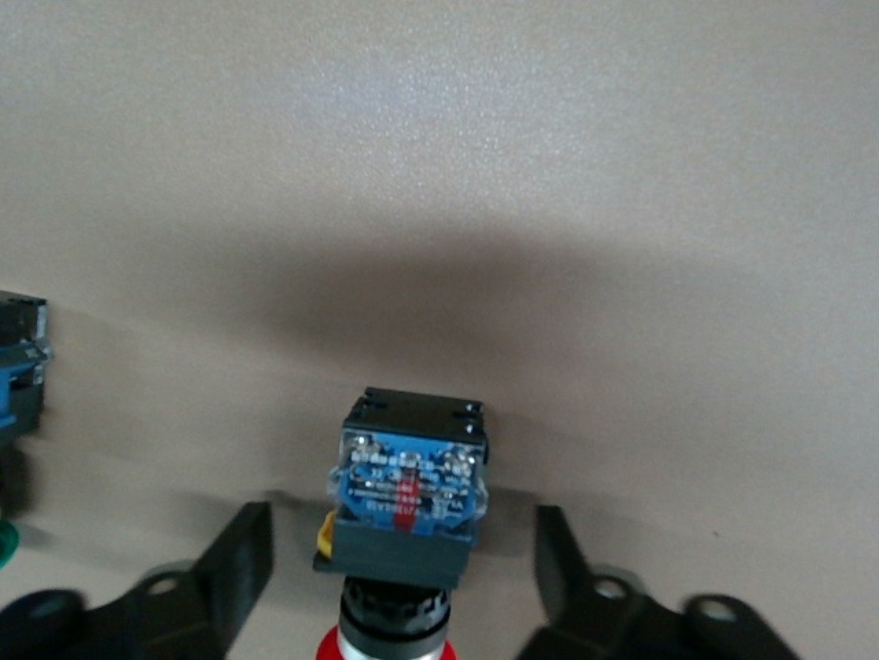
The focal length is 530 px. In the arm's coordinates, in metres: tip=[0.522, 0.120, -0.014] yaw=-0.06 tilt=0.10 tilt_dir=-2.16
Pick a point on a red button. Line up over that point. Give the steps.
Red button: pixel (405, 502)
Spot straight below the gripper: (407, 525)
Offset right in the image: about 0.003 m
Offset up in the image: about 0.028 m
Image right, in the arm's axes = (cos(yaw), sin(yaw)) = (cos(-0.06), sin(-0.06)) = (0.998, -0.060)
Image up, in the arm's axes = (-sin(yaw), cos(yaw)) = (0.060, 0.998)
Move = offset right * image right + offset up * image up = 0.003 * (0.998, -0.060) + 0.028 * (0.060, 0.998) = (0.005, 0.028) m
Target = tip + move = (0.522, 0.120) + (0.005, 0.028) = (0.527, 0.148) m
Distance to move = sqrt(0.005^2 + 0.028^2) = 0.028 m
Lined up to begin with (within 0.02 m)? 0.028 >= 0.02, so no
